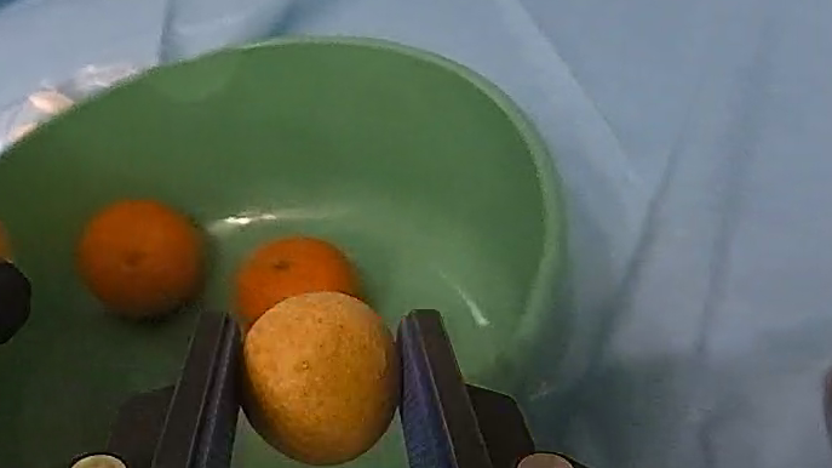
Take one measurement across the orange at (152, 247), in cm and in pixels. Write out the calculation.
True size ≈ 4.5 cm
Opposite edges: (100, 300), (184, 216)
Size in the image = √((184 - 100)² + (300 - 216)²) = 119 px
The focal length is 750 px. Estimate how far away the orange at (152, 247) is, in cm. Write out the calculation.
Distance from the camera = focal length · true size / size in the image = 750 · 4.5 / 119 = 28.4 cm
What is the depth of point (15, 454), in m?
0.214
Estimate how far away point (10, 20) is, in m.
0.574
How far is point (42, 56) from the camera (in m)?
0.493
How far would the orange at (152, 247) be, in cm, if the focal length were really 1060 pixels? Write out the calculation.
Distance from the camera = focal length · true size / size in the image = 1060 · 4.5 / 119 = 40.1 cm
